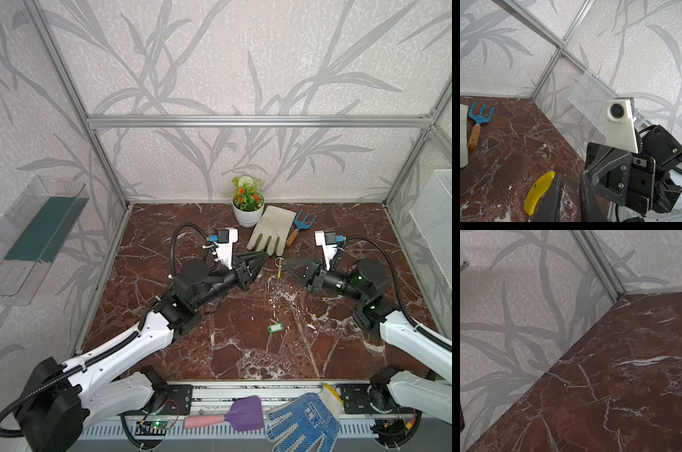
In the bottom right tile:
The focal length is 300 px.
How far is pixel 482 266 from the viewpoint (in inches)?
28.81

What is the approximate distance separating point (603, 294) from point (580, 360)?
0.26 meters

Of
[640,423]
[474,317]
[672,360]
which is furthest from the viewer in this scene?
[474,317]

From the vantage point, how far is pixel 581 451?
0.52 metres

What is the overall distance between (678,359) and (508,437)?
1.117ft

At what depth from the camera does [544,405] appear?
66.6 centimetres

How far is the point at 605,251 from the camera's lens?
2.864 ft

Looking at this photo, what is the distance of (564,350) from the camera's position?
2.901 ft

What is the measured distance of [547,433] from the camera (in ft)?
1.94

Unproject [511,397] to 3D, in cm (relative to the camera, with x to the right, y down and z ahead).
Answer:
(-16.0, 14.5, 81.0)

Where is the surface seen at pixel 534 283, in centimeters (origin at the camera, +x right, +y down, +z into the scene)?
(-10.1, -14.3, 81.4)

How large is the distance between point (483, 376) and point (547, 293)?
271 mm

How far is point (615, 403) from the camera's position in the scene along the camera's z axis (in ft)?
1.88

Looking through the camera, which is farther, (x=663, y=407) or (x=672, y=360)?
(x=672, y=360)

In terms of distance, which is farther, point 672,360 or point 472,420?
point 472,420

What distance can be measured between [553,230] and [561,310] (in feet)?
0.65

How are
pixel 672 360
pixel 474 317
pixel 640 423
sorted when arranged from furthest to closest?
pixel 474 317 → pixel 672 360 → pixel 640 423

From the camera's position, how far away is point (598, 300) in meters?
0.93

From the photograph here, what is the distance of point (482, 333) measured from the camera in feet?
2.45

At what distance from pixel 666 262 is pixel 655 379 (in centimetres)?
30.7

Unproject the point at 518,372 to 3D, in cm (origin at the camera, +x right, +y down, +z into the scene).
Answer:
(-14.1, 7.9, 81.5)

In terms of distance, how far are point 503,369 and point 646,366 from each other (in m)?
0.35

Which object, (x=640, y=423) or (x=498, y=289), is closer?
(x=640, y=423)
